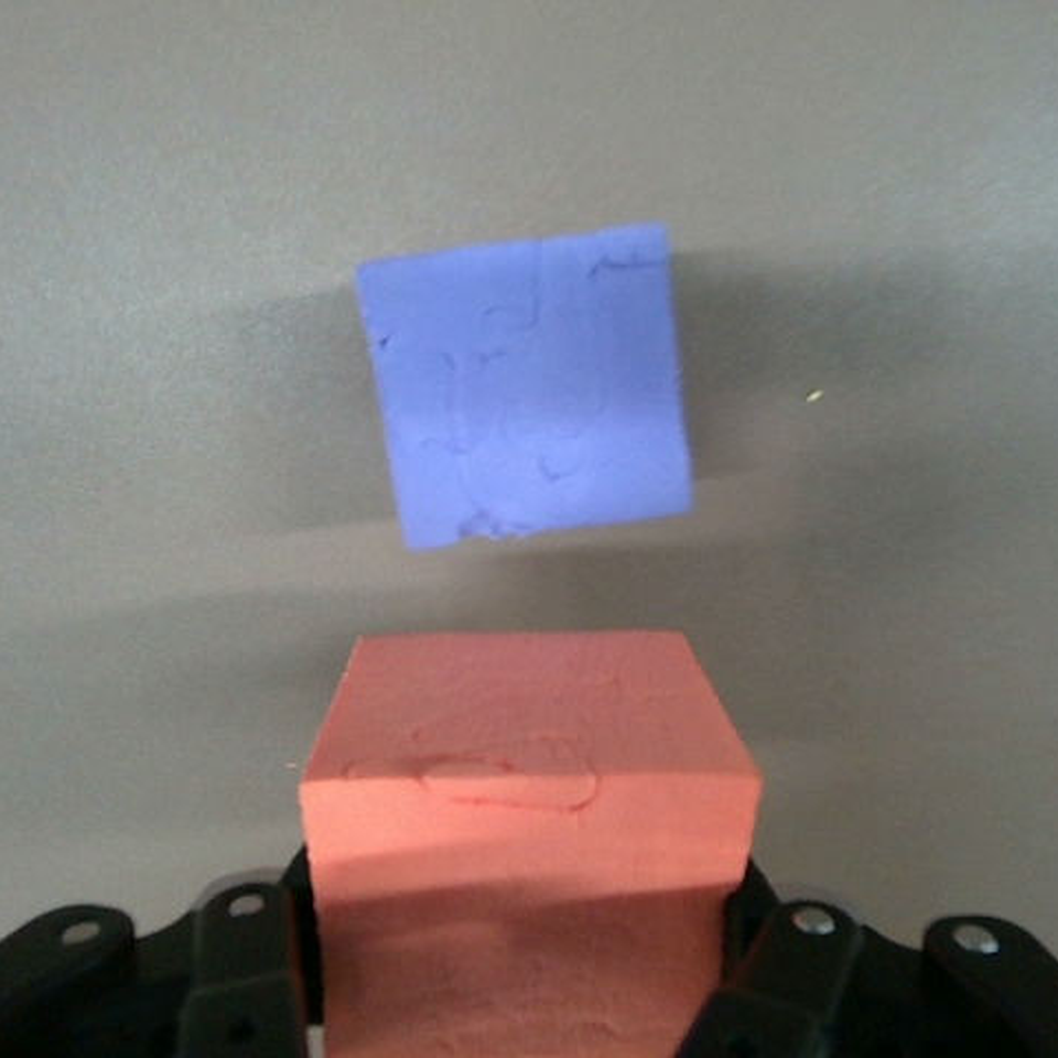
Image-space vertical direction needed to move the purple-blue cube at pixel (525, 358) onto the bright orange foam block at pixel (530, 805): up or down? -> down
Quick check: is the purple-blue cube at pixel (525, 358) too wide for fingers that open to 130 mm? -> no
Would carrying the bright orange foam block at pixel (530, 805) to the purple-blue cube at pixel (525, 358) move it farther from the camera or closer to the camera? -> farther
